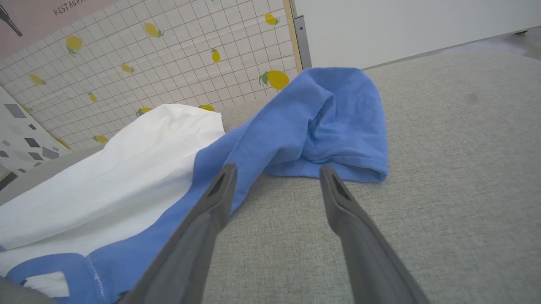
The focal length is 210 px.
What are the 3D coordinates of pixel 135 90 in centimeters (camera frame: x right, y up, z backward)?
(-57.7, 26.3, -87.2)

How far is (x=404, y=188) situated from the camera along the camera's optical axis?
0.158 metres

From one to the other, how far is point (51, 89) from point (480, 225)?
53.31 inches

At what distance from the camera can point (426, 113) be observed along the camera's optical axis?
0.686 feet

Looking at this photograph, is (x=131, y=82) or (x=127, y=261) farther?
(x=131, y=82)

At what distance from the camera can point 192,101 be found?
0.907 meters

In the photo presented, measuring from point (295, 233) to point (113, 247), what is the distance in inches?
6.07

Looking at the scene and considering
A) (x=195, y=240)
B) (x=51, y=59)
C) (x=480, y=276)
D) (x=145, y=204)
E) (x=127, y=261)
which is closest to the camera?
(x=195, y=240)

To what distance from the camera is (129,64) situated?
80.0 cm

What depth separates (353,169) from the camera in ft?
0.590

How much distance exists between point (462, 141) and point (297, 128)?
14.2 centimetres

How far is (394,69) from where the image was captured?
1.025 ft

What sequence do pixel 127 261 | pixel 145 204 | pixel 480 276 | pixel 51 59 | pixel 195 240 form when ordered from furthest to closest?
pixel 51 59, pixel 145 204, pixel 127 261, pixel 480 276, pixel 195 240

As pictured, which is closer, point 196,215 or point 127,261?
point 196,215

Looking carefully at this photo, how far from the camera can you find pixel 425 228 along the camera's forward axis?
5.22 inches

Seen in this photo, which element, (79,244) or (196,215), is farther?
(79,244)

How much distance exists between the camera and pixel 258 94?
2.893 feet

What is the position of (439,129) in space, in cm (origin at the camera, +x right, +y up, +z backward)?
(15.7, 2.1, -18.9)

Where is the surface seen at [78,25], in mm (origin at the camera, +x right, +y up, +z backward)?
(-691, 456, -703)

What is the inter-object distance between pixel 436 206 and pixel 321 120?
0.111 metres

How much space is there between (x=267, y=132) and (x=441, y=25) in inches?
44.69

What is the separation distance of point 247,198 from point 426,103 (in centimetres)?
21.5

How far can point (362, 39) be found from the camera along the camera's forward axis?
0.894 meters
